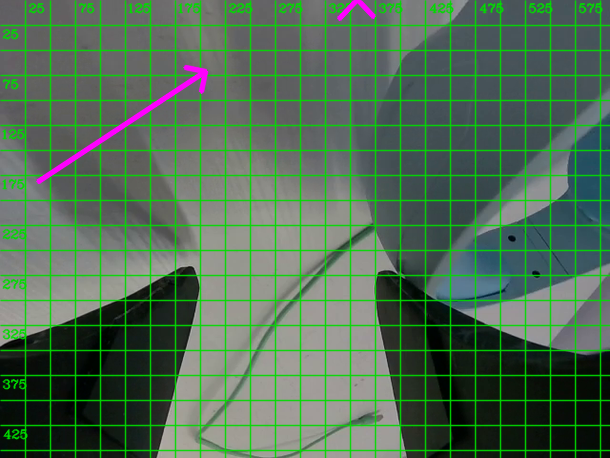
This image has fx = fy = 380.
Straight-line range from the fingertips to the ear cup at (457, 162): 3.2 in.
